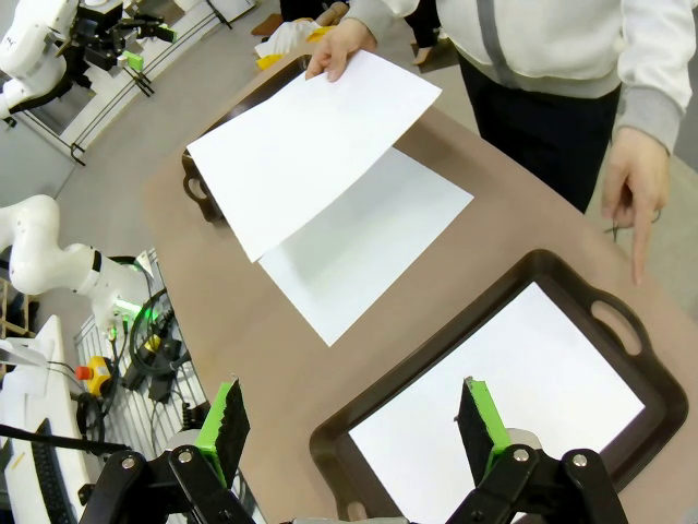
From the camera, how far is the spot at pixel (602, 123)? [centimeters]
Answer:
55.2 centimeters or so.
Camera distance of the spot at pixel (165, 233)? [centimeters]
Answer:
It's roughly 79.5 centimeters from the lens.
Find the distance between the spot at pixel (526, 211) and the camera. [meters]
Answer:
It's 0.500 meters away.
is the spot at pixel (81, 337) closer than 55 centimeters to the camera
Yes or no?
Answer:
no
